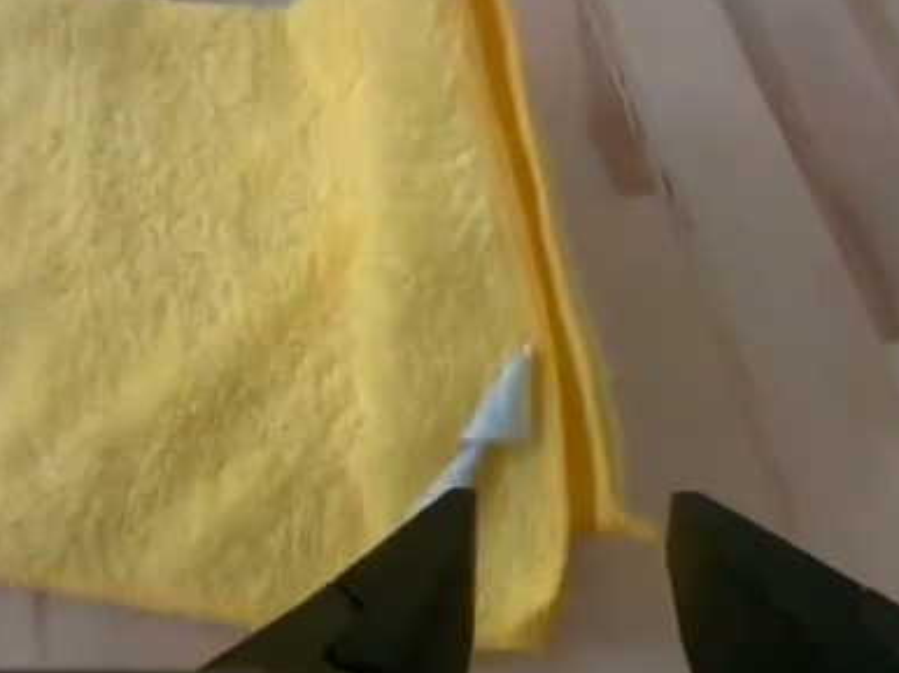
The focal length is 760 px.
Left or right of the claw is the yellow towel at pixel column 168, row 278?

left

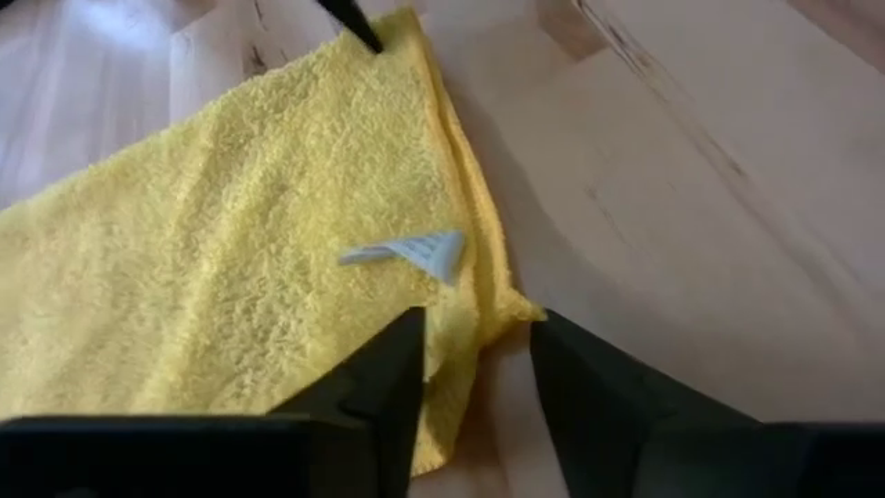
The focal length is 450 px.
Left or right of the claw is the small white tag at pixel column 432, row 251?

left

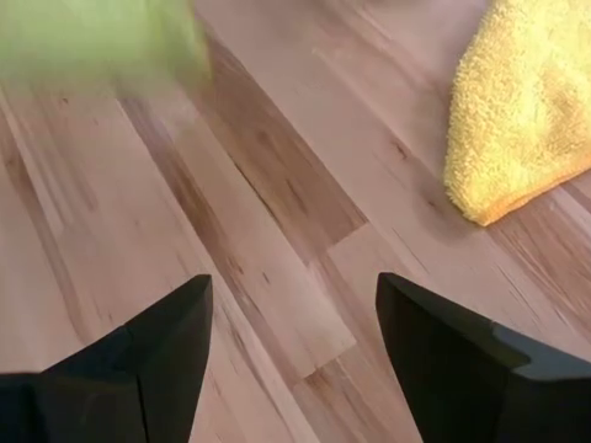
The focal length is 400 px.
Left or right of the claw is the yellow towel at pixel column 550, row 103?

right

